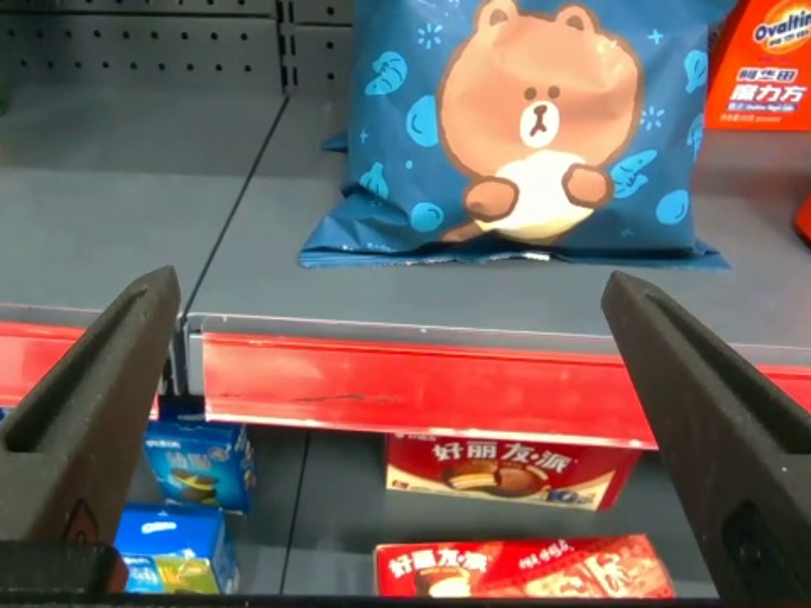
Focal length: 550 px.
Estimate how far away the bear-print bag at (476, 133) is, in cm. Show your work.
True span ≈ 16.6 cm
Edge pixels: (347, 133), (702, 133)
Span in the image = 702 − 347 = 355 px
Distance = focal length × true span / span in the image = 550 × 16.6 / 355 = 25.7 cm
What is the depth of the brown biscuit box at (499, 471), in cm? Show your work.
True span ≈ 26.7 cm
Edge pixels: (387, 463), (625, 480)
Span in the image = √((625 − 387)² + (480 − 463)²) = 239 px
Distance = focal length × true span / span in the image = 550 × 26.7 / 239 = 61.4 cm
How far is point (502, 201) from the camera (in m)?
0.26
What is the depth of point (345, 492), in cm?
65.9
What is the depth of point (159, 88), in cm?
48.1
